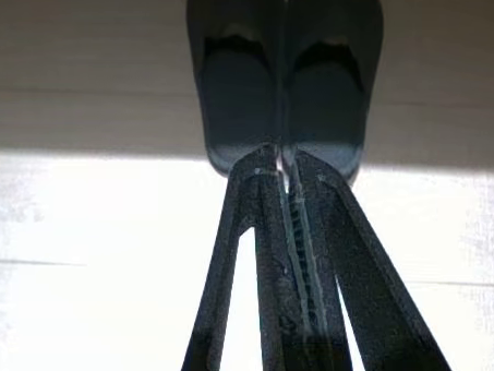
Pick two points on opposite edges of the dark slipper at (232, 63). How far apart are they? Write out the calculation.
Real span ≈ 9.0 cm
Edge pixels: (193, 63), (276, 63)
Apparent span = 276 - 193 = 83 px
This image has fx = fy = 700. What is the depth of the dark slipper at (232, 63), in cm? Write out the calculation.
Distance from the camera = focal length × real span / apparent span = 700 × 9.0 / 83 = 75.9 cm
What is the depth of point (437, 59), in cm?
77.9
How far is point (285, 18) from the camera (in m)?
0.778
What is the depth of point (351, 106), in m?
0.732
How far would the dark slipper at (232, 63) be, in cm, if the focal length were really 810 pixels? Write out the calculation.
Distance from the camera = focal length × real span / apparent span = 810 × 9.0 / 83 = 87.8 cm
